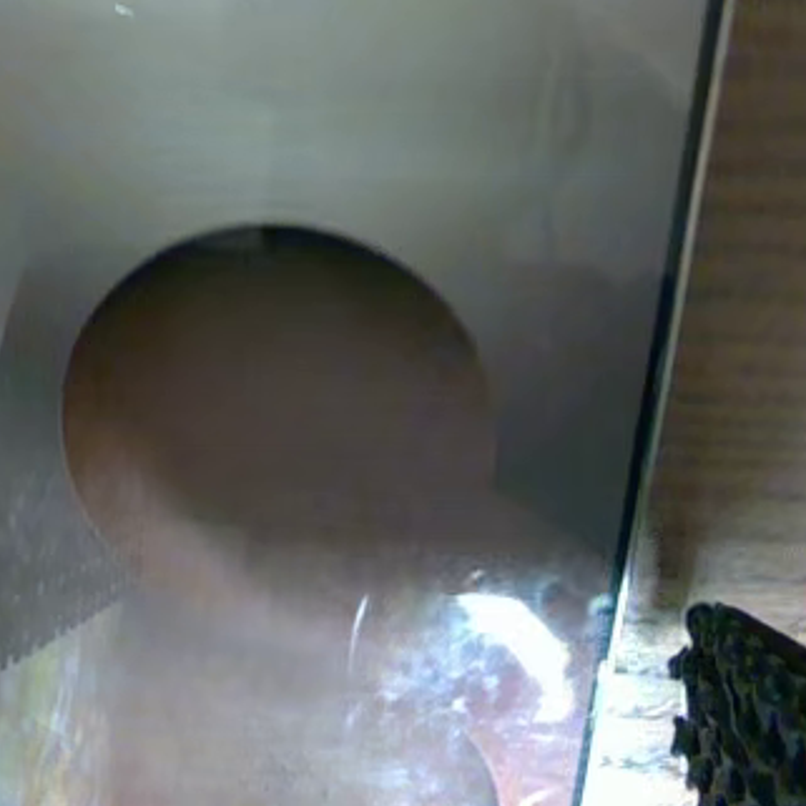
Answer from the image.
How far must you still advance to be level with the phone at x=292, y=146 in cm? 0.8 cm
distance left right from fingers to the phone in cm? 0.2 cm left
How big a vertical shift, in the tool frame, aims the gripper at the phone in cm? 5.7 cm up
